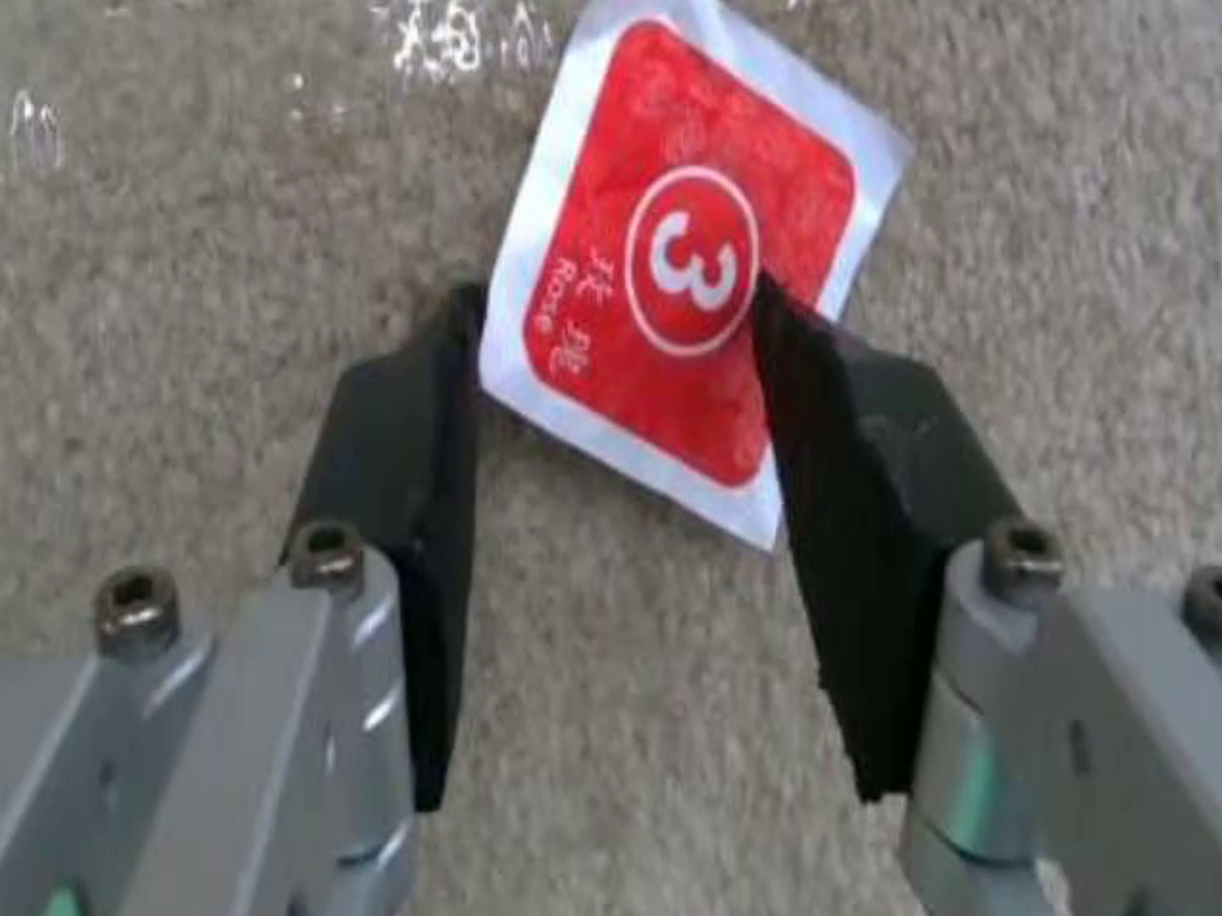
Please report the distance between the lens and the small red card near (x=701, y=160). Report lengths in inches. It's about 5.8 inches away.
Determine the physical width of the small red card near (x=701, y=160). Report lengths in inches. 2.2 inches or so.
